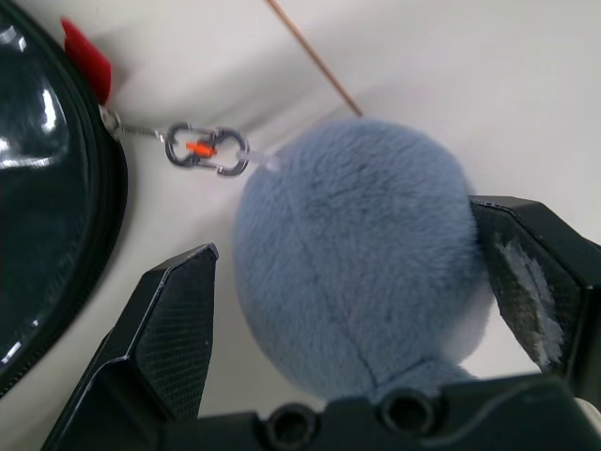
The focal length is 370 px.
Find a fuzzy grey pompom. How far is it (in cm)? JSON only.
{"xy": [362, 255], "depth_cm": 8.5}
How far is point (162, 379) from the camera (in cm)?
6.7
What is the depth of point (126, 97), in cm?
13.8
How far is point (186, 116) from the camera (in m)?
0.141
